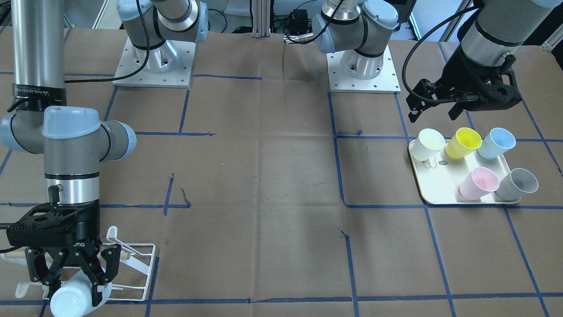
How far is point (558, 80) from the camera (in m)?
1.160
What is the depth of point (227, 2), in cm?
237.2
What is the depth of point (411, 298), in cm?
75.4
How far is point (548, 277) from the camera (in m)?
0.797
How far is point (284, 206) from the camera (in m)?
0.858
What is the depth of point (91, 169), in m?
0.492
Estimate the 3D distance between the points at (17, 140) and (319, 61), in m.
0.912
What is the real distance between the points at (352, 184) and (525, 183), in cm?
48.9
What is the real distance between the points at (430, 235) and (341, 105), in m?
0.487
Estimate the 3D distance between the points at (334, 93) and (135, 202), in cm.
72.6
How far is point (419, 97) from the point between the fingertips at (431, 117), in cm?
10.8
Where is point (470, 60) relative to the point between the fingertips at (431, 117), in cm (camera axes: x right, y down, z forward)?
-1.4, -6.9, -15.8
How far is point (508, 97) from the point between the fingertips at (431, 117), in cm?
18.3
